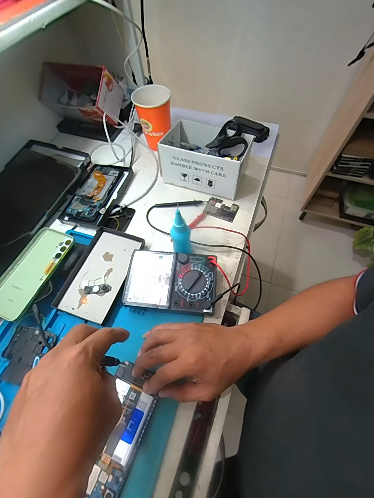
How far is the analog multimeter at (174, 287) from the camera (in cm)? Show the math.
Edges: (125, 278), (216, 287)
Real span ≈ 15.6 cm
Apparent span = √((216 − 125)² + (287 − 278)²) = 91 px
Focal length ≈ 230 px
Depth = focal length × real span / apparent span = 230 × 15.6 / 91 = 39.4 cm
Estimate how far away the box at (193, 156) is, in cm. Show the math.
Edges: (157, 145), (246, 168)
Real span ≈ 20.3 cm
Apparent span = √((246 − 157)² + (168 − 145)²) = 92 px
Depth = focal length × real span / apparent span = 230 × 20.3 / 92 = 50.8 cm
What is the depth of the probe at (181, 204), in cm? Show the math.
Edges: (154, 206), (203, 202)
Real span ≈ 10.8 cm
Apparent span = √((203 − 154)² + (206 − 202)²) = 49 px
Depth = focal length × real span / apparent span = 230 × 10.8 / 49 = 50.7 cm
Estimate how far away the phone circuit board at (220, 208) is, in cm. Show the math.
Edges: (205, 204), (236, 214)
Real span ≈ 7.0 cm
Apparent span = √((236 − 205)² + (214 − 204)²) = 33 px
Depth = focal length × real span / apparent span = 230 × 7.0 / 33 = 48.8 cm
